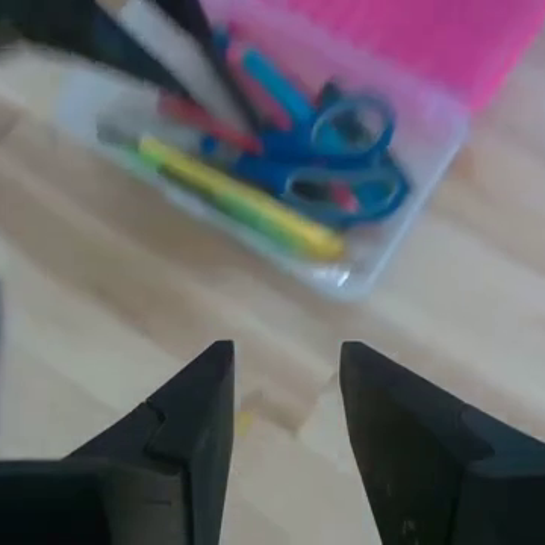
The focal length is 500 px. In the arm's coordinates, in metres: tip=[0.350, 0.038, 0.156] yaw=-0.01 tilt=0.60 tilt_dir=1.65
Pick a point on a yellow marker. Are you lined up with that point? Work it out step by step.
Yellow marker: at (265, 214)
Going straight down, the gripper lands at: (279, 380)
Gap right in the picture: about -0.007 m
Gap up in the picture: about 0.092 m
Picture right, in the arm's axes = (cos(yaw), sin(yaw)) = (cos(-0.01), sin(-0.01)) = (1.000, -0.010)
Picture up, in the arm's axes = (-sin(yaw), cos(yaw)) = (0.010, 1.000)
Move = gap right * picture right + gap up * picture up = -0.007 * (1.000, -0.010) + 0.092 * (0.010, 1.000) = (-0.006, 0.092) m
Goal = tip + move = (0.350, 0.038) + (-0.006, 0.092) = (0.344, 0.130) m
Distance to move = sqrt((-0.006)^2 + 0.092^2) = 0.092 m
Lined up (within 0.02 m)? 0.092 >= 0.02, so no
